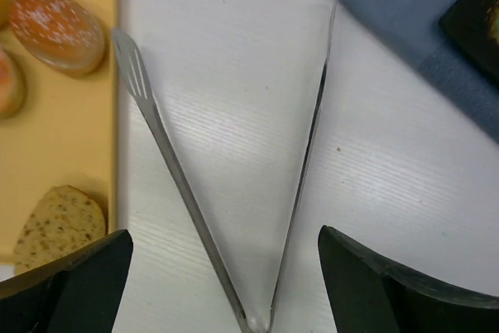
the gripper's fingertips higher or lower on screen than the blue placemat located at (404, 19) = lower
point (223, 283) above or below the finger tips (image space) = below
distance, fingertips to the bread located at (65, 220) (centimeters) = 17.6
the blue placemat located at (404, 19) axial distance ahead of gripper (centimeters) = 17.4
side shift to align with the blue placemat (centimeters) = right 13.2
